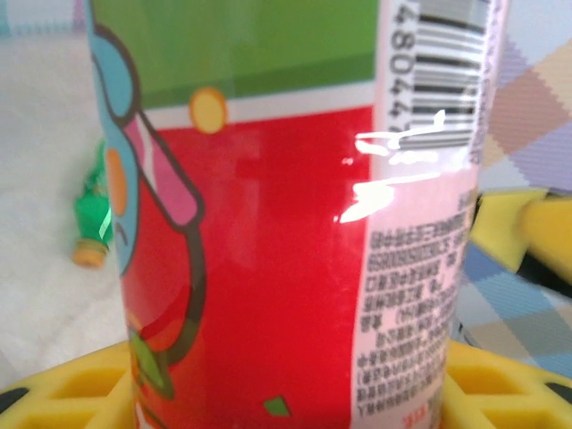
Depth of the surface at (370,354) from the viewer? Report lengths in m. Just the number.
0.051
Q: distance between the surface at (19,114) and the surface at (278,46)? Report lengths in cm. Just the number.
49.1
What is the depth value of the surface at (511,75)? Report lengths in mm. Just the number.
471
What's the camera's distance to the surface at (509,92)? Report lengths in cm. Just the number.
48.0
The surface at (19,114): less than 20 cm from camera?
no
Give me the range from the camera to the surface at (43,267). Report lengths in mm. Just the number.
356
